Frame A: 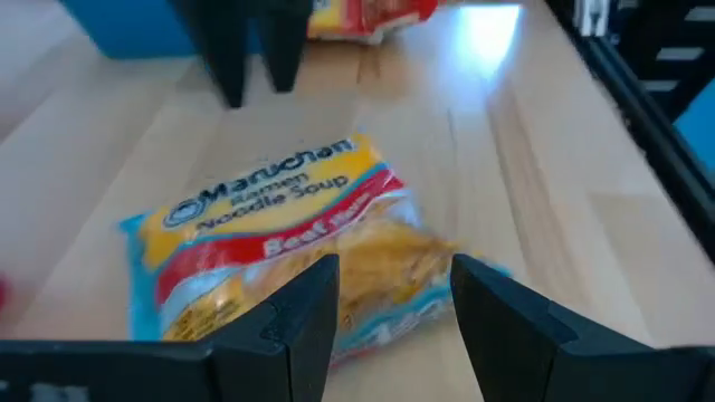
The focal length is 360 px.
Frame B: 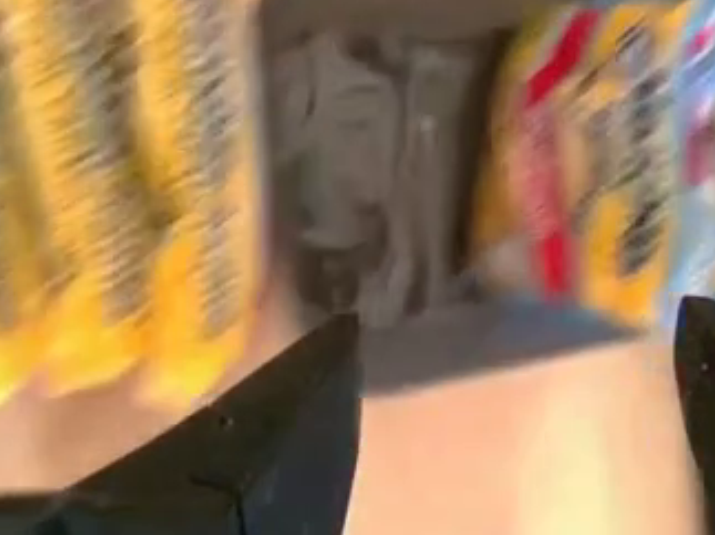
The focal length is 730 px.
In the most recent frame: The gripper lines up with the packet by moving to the left.
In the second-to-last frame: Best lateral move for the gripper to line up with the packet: left.
